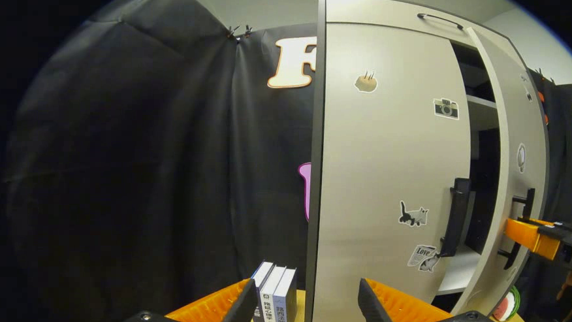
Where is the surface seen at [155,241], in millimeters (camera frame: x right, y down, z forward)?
(-364, 226, 447)

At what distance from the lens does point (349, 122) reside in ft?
0.997

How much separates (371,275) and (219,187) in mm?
631

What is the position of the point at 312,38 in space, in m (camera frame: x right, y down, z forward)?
(0.093, -0.616, 0.766)

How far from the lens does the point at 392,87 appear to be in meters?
0.287

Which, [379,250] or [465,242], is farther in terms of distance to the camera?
[465,242]

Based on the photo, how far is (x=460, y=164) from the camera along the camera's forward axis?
0.819ft

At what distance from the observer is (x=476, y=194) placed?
46.0 cm

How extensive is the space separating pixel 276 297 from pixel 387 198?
1.265ft

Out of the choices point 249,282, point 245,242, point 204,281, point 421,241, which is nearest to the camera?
point 249,282

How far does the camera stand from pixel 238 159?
82.4 centimetres

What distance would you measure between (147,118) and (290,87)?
53.8 cm

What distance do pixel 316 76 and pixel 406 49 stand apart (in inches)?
7.02

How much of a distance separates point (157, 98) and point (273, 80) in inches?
18.82

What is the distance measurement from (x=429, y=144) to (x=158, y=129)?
60.4 centimetres

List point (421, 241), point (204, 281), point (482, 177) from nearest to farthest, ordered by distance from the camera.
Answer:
point (421, 241)
point (482, 177)
point (204, 281)

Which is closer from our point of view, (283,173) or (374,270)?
(374,270)

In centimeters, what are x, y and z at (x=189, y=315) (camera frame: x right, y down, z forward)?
(-5.5, 8.7, 7.1)

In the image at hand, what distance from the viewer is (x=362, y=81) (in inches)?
11.80

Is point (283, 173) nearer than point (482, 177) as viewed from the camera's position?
No

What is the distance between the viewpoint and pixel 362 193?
295 millimetres

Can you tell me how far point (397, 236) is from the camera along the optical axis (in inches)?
10.85

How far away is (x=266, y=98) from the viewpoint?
805 mm
